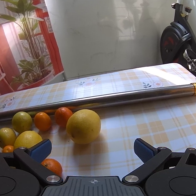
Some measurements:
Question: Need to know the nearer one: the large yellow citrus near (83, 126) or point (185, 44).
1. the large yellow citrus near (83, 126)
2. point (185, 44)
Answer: 1.

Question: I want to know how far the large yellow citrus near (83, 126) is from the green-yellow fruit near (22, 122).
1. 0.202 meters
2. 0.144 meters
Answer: 2.

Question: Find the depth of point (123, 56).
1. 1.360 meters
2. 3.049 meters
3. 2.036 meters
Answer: 1.

